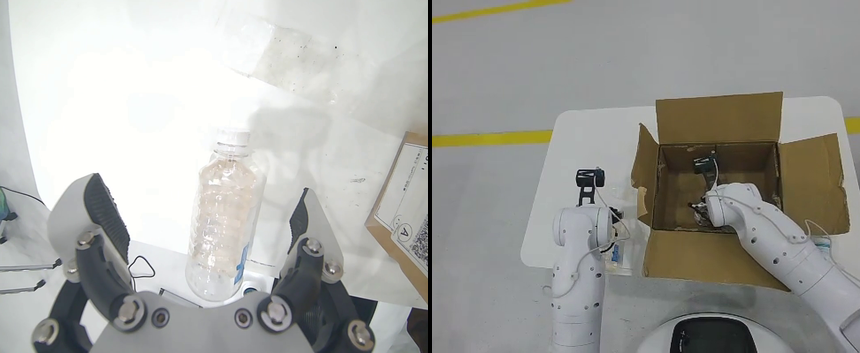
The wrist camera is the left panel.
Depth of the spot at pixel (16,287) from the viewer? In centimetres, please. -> Roughly 151.7 centimetres.
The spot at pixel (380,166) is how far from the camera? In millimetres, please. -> The spot at pixel (380,166) sits about 188 millimetres away.
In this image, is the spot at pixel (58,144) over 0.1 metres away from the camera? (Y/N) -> Y
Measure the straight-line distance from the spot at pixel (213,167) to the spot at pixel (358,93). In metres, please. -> Somewhere around 0.144 metres.
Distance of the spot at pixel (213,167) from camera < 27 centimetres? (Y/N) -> Y
